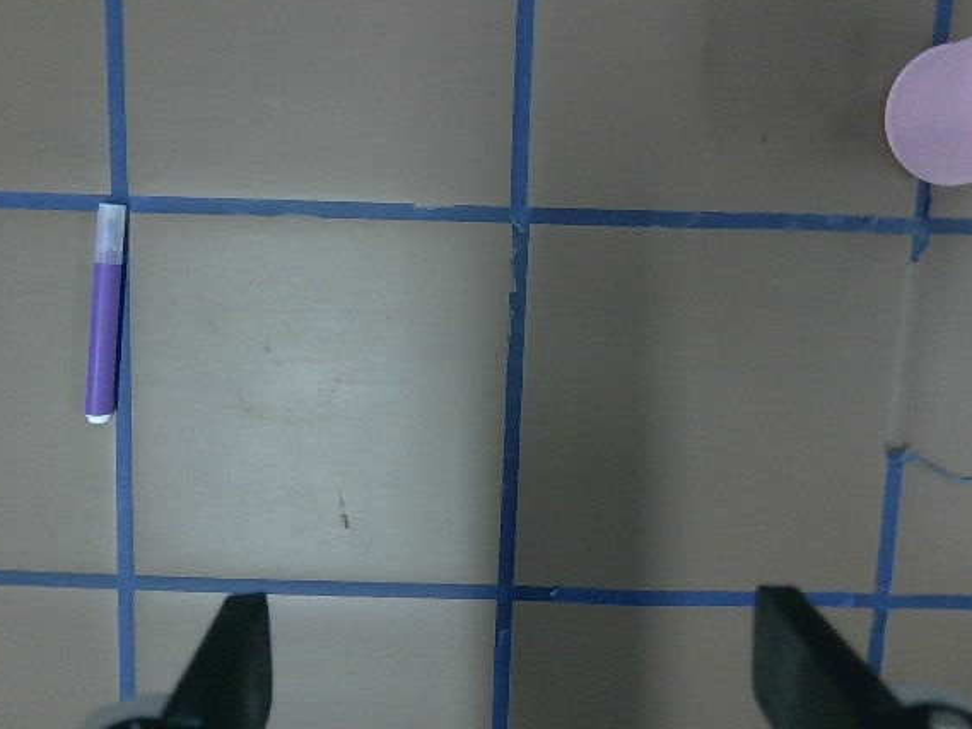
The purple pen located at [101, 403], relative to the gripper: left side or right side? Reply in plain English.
Hmm, left.

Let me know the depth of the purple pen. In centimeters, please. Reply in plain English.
That's 48 centimeters.

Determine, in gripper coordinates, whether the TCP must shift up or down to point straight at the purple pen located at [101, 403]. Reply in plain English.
It's down in the gripper's frame.

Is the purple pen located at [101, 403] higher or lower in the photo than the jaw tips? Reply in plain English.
The purple pen located at [101, 403] is higher in the photo.

